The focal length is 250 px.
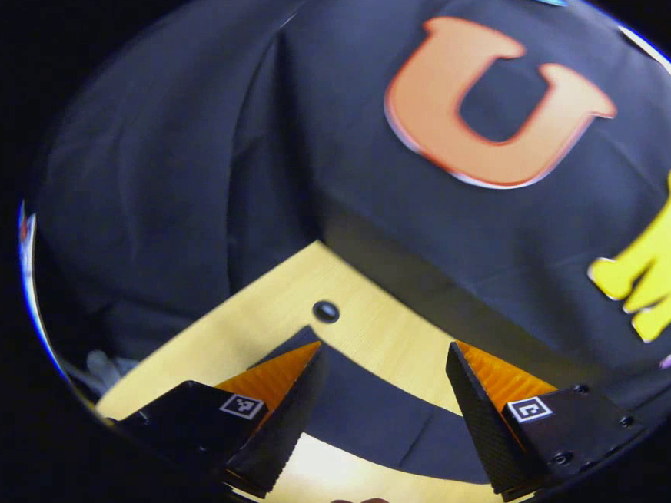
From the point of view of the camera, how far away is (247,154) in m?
0.48

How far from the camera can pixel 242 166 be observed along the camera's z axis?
1.659 feet

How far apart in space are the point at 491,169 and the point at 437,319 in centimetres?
36.9

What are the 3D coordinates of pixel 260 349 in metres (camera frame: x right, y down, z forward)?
(-0.135, 0.181, 0.372)

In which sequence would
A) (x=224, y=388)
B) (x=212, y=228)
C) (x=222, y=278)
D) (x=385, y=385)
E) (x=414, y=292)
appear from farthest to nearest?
(x=222, y=278), (x=212, y=228), (x=414, y=292), (x=385, y=385), (x=224, y=388)

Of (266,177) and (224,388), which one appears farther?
(266,177)

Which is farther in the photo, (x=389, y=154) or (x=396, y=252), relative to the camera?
(x=396, y=252)

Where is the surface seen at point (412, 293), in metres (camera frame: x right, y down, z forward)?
(0.153, 0.098, 0.473)

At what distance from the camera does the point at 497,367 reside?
93 mm

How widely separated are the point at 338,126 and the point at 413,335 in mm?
480

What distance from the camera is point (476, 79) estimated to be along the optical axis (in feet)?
0.69

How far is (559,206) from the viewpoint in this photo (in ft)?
0.74

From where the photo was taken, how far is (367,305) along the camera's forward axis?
1.655 feet

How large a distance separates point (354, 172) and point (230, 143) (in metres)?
0.29

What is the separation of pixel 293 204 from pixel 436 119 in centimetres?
35.6

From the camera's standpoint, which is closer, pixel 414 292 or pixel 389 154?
pixel 389 154

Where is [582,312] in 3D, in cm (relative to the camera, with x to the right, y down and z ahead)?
(41.5, 12.8, 24.9)

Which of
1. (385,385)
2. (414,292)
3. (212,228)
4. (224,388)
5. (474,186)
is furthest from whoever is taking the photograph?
(212,228)

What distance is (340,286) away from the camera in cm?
52.2

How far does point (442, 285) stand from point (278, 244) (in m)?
0.43

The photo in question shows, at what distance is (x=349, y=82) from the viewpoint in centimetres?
29.9

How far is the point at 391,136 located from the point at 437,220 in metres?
0.16

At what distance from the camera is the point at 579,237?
0.725 ft
